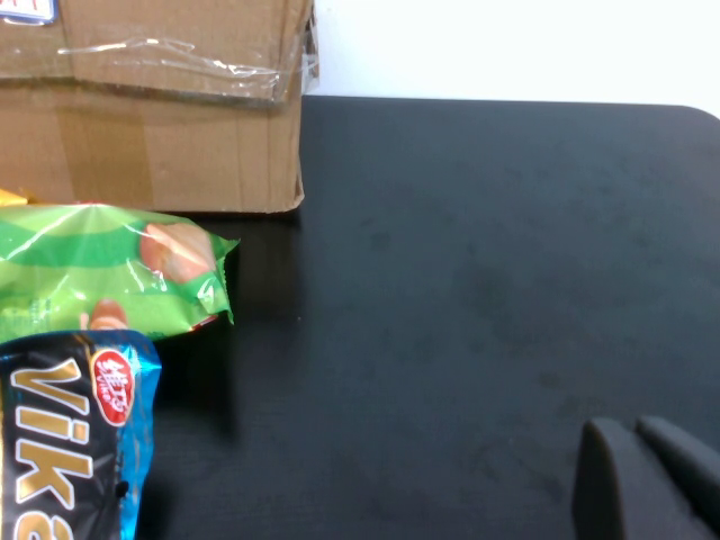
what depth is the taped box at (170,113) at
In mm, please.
The distance from the camera to the taped box at (170,113) is 416 mm.

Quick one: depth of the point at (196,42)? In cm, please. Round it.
In this image, the depth of the point at (196,42) is roughly 38 cm.

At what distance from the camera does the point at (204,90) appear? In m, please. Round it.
The point at (204,90) lies at roughly 0.40 m from the camera.

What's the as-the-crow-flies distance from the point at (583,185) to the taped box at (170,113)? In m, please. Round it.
distance from the point at (583,185) to the taped box at (170,113) is roughly 0.31 m

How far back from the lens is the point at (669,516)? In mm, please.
Looking through the camera, the point at (669,516) is about 82 mm away.

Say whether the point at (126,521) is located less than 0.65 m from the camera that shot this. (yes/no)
Yes.

